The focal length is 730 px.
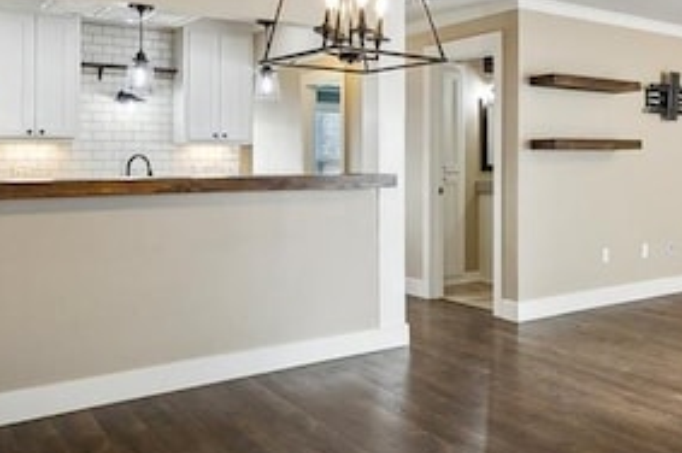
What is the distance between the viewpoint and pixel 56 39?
6016 mm

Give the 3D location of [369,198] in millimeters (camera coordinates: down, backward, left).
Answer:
(-190, -4789, -207)

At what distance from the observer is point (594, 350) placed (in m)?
4.67

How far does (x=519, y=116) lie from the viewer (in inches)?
214

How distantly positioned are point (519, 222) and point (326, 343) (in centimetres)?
181

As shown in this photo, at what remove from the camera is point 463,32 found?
592cm

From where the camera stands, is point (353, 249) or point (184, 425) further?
point (353, 249)

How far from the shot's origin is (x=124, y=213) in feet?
13.3

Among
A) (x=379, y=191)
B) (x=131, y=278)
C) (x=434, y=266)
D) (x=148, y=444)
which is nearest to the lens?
(x=148, y=444)

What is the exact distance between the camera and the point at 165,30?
21.5 feet

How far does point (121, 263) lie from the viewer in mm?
4063

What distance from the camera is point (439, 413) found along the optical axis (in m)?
3.68

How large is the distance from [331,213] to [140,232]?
3.77ft

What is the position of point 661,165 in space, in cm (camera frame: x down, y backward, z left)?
(-56, -636, -294)

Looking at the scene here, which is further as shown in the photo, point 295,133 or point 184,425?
point 295,133

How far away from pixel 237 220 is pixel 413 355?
141cm

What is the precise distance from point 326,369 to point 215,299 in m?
0.77

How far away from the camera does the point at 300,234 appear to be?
4560 mm

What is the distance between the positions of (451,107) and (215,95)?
7.15ft

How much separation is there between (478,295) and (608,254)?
1.21 metres

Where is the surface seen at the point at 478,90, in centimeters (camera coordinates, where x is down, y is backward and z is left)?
(-138, -718, -140)

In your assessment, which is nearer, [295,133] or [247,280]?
[247,280]

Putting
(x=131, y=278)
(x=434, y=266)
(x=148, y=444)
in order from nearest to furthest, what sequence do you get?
(x=148, y=444)
(x=131, y=278)
(x=434, y=266)
